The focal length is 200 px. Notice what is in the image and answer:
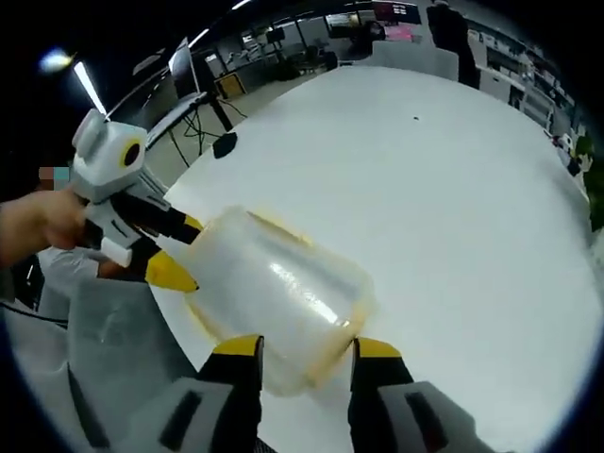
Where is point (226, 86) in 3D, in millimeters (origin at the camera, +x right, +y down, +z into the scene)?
(-1636, -3309, 3089)

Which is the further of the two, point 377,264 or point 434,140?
point 434,140

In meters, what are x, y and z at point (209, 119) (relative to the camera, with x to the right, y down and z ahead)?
(-1.623, -2.106, 2.722)

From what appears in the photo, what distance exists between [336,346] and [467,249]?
0.186 m

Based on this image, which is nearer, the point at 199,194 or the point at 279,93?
the point at 199,194

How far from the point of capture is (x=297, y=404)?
15.0cm

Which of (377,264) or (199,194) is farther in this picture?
(199,194)

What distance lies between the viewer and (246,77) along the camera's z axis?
3136mm

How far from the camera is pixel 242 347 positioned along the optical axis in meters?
0.087

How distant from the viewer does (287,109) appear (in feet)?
1.609

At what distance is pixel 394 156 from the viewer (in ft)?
0.915

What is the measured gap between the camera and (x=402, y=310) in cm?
17.2

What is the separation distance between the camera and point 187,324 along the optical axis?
231mm

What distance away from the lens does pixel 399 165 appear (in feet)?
0.873

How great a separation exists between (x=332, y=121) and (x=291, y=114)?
0.146 m

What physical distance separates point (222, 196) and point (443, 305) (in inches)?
14.98

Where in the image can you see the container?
[274, 297]

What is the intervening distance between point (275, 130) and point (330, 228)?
13.02 inches
